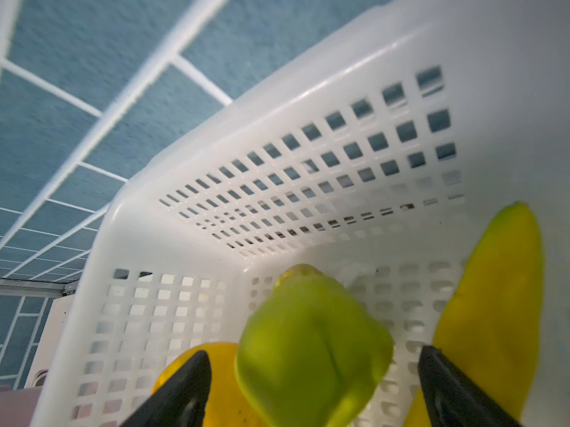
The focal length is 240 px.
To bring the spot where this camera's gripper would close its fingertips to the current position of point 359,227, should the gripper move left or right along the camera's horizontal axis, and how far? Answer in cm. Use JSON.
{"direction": "right", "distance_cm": 3.7}

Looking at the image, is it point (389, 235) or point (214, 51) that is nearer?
point (214, 51)

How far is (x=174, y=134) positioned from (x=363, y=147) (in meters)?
0.116

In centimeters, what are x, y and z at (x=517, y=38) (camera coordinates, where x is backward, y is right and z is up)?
(-5.8, 6.1, 4.3)

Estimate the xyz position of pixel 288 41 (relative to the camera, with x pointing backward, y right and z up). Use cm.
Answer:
(-10.2, 0.2, 6.6)

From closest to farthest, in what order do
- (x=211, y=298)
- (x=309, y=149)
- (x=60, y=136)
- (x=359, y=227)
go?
(x=309, y=149) → (x=359, y=227) → (x=60, y=136) → (x=211, y=298)

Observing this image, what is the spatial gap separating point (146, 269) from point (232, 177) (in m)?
0.100

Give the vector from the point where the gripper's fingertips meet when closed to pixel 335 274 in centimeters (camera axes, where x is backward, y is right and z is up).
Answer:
(-6.6, 2.5, 1.6)

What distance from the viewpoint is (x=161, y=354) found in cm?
17.3

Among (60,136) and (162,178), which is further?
(60,136)

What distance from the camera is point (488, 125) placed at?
0.078 metres

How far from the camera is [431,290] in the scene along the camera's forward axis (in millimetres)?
118

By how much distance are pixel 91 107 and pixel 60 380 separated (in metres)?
0.142

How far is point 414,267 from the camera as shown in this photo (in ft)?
0.416

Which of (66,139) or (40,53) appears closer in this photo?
(40,53)

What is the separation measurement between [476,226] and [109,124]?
208mm

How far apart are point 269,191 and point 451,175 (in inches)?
3.48

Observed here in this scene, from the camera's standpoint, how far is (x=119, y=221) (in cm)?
17.3

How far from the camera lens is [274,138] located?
102mm

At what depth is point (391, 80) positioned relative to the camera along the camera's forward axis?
0.242 ft

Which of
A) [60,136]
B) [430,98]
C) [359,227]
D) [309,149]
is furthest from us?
[60,136]

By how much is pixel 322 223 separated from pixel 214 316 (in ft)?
0.386

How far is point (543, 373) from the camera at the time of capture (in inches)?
3.15

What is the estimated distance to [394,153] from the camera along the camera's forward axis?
0.097 meters

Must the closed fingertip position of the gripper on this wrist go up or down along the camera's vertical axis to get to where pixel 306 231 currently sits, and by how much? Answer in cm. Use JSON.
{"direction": "up", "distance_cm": 4.2}

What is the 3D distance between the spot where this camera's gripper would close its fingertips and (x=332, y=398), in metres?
0.014

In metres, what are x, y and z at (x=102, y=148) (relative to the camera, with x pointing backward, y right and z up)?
(-0.172, -0.117, 0.039)
